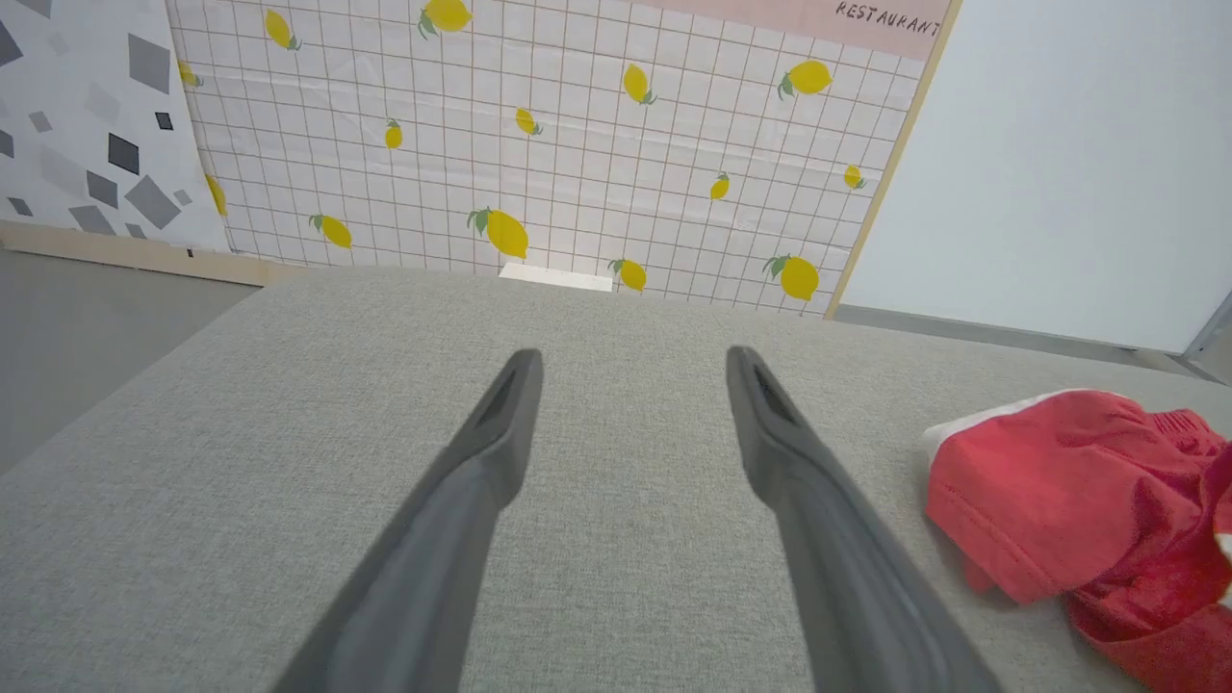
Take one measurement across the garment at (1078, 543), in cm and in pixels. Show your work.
True span ~ 12.0 cm
Opposite edges: (1078, 389), (1078, 631)
Apparent span = 631 - 389 = 242 px
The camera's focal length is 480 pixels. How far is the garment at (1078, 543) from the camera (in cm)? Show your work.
Depth = focal length * true span / apparent span = 480 * 12.0 / 242 = 23.8 cm
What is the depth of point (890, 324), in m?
1.220
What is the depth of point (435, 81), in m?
0.811
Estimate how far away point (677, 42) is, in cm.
77.2
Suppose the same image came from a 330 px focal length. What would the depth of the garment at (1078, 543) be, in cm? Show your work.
Depth = focal length * true span / apparent span = 330 * 12.0 / 242 = 16.4 cm
